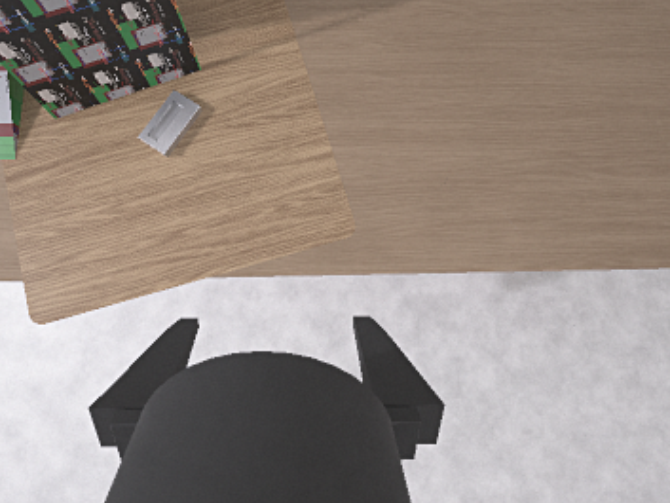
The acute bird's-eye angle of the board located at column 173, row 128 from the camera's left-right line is 58 deg.
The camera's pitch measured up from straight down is 9 deg.
